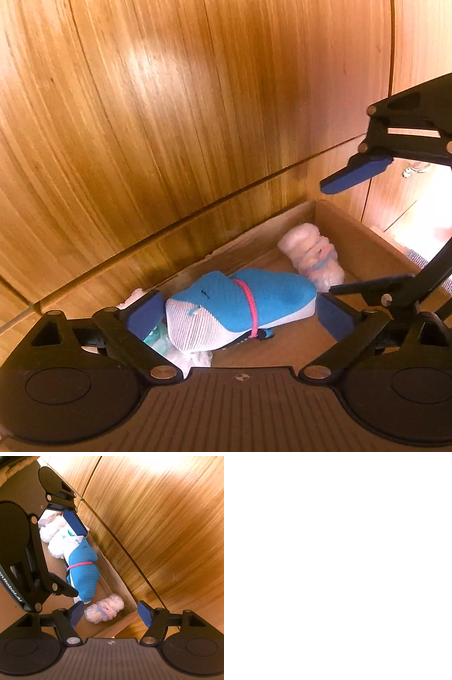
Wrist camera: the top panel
Taking depth into account, the point at column 145, row 404 and the point at column 289, row 407 are 0.03 m apart.
The estimated depth of the point at column 289, row 407 from the camera is 0.04 m.
Measured from the camera, the point at column 246, row 377 is 0.06 m away.
The point at column 436, row 333 has a depth from the camera of 0.06 m.
Taking depth into account, the point at column 343, row 359 and the point at column 246, row 377 are 0.03 m apart.
